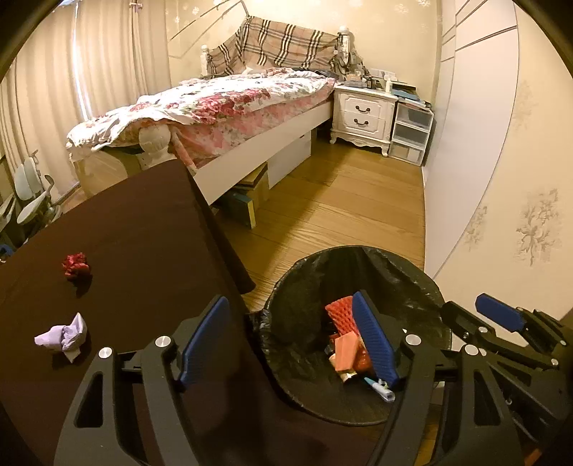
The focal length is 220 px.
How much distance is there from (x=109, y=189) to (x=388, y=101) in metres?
1.79

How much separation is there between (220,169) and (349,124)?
1322 millimetres

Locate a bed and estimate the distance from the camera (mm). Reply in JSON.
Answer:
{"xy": [222, 103], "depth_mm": 622}

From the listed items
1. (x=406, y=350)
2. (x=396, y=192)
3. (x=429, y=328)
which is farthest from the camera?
(x=396, y=192)

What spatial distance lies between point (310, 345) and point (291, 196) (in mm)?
1010

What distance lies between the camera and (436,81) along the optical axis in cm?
119.0

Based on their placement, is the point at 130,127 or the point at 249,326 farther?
the point at 130,127

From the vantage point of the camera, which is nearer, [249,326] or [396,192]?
[249,326]

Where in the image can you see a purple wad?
[64,334]

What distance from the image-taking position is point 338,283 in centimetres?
34.3

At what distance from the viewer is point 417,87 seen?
52.97 inches

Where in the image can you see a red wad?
[76, 264]

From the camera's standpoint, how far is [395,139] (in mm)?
1527

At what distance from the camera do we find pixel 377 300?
0.33m

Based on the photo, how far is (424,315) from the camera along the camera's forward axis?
268 millimetres

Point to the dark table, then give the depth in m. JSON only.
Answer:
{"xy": [143, 232], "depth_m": 0.199}

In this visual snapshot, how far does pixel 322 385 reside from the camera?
232 millimetres

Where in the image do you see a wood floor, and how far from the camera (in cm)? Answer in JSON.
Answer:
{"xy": [340, 200], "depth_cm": 119.4}

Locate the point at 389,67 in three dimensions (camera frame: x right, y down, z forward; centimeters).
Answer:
(92.1, -157.9, 135.7)

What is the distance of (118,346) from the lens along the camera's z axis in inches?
4.51

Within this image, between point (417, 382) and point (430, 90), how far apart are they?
223.7 cm

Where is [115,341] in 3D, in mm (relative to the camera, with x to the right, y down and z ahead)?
(-133, 77, 117)
